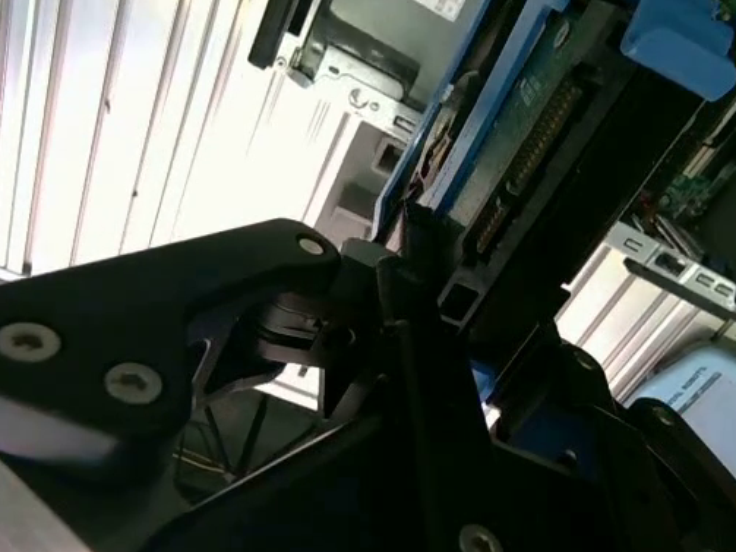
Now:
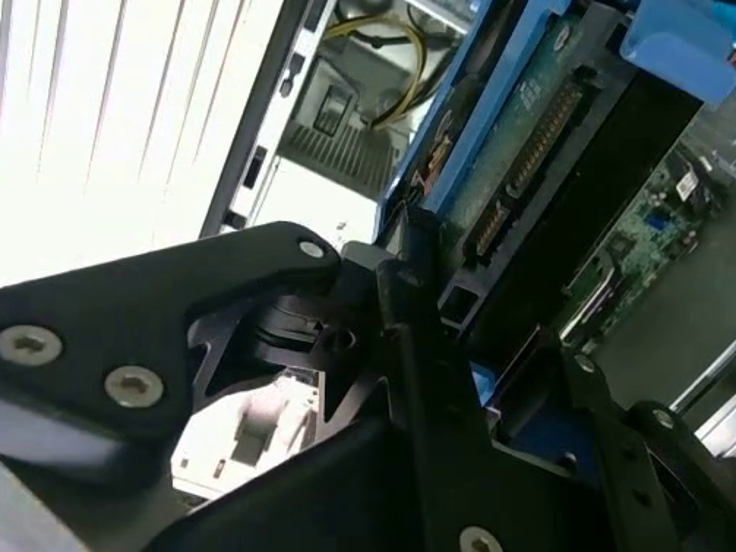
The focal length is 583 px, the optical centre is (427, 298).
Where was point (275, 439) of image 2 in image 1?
hidden
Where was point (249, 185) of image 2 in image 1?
out of view
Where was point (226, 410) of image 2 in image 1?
hidden
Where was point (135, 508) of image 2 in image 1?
on the gripper
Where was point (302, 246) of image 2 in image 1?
on the gripper
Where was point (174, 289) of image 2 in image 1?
on the gripper
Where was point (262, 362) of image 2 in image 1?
on the gripper
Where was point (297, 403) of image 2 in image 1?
hidden
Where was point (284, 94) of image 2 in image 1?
out of view
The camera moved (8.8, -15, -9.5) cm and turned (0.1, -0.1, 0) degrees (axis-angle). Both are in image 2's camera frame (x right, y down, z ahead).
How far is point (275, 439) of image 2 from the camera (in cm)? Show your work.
Same point in image 1: hidden, so can't triangulate
Depth by eye: about 65.5 cm
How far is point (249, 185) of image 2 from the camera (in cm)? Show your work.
Same point in image 1: out of view, so can't triangulate
Depth by eye: about 32.5 cm
